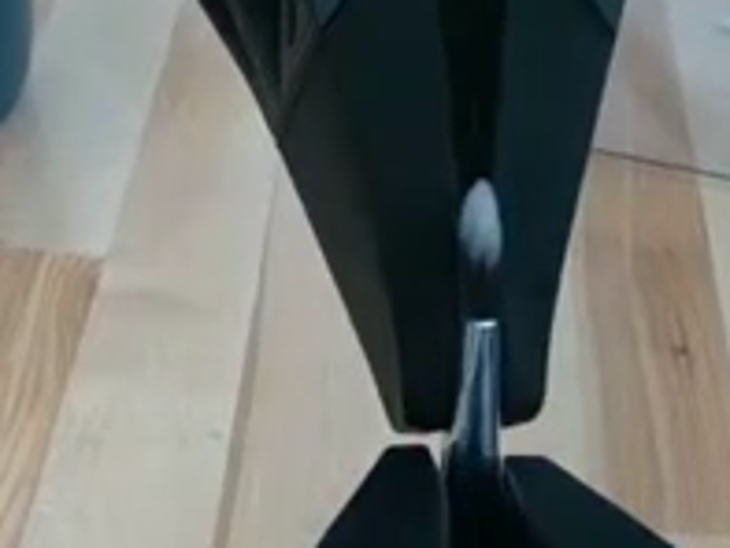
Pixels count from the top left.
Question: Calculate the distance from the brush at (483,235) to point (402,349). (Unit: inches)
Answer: 0.5 inches.

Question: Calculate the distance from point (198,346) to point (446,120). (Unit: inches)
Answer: 8.8 inches.

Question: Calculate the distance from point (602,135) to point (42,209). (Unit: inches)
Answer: 6.9 inches.

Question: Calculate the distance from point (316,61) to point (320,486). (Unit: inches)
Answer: 7.9 inches.

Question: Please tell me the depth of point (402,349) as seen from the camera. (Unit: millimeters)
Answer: 105 millimeters.

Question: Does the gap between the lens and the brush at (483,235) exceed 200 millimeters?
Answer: No.

